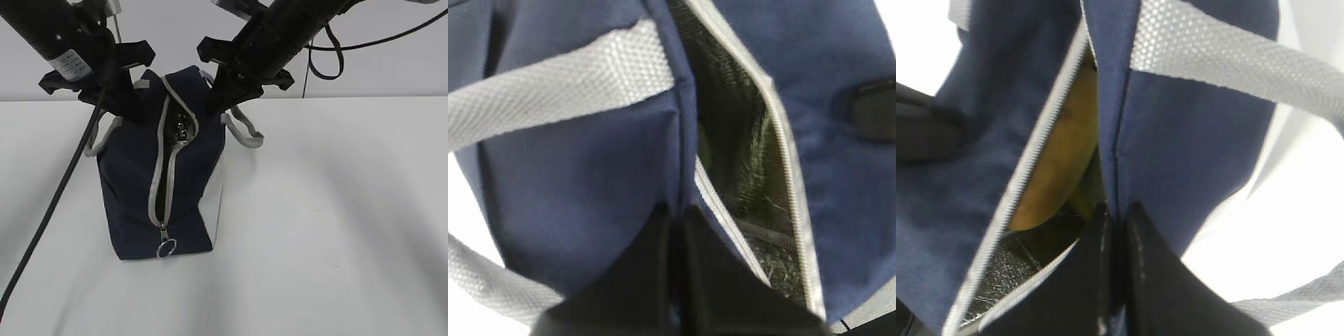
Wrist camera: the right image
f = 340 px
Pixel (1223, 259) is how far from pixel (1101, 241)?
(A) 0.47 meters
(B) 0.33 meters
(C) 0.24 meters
C
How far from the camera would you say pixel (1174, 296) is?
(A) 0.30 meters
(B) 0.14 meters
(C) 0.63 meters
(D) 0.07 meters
D
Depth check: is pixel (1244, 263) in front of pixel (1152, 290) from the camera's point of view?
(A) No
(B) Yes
A
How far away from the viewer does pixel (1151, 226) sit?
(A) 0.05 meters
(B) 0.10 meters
B
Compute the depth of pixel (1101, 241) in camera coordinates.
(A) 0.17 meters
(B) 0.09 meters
B
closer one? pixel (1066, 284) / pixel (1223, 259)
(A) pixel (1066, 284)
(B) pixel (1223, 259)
A
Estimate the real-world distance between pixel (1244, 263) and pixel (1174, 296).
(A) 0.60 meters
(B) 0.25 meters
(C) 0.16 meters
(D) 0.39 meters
B
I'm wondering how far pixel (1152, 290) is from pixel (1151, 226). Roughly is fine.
0.03 meters
